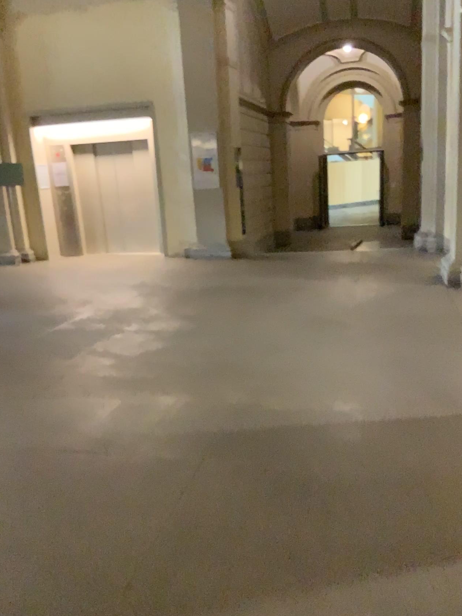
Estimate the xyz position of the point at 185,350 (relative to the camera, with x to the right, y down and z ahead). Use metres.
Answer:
(-0.38, 0.36, 4.86)

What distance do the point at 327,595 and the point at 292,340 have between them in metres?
3.03

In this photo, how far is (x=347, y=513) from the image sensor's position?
2467 mm

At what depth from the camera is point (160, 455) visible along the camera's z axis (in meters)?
3.12

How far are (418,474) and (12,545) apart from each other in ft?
5.95

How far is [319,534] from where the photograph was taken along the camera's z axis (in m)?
2.34

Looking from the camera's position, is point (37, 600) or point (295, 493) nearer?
point (37, 600)

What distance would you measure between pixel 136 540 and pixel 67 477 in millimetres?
710

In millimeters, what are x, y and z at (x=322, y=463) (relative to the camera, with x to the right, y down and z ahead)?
(456, 776, 2907)

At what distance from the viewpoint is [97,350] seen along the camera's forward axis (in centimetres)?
500

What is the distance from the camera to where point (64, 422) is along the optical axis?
3.62 metres

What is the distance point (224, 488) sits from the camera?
2.74m

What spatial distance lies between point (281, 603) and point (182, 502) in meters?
0.78

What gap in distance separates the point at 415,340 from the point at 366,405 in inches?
54.0

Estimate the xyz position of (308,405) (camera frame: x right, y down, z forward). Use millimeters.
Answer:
(485, 610, 3634)

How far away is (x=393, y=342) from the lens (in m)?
4.70

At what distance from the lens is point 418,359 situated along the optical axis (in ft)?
14.2

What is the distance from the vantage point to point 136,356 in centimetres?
480

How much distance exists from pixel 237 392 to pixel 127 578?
187 centimetres
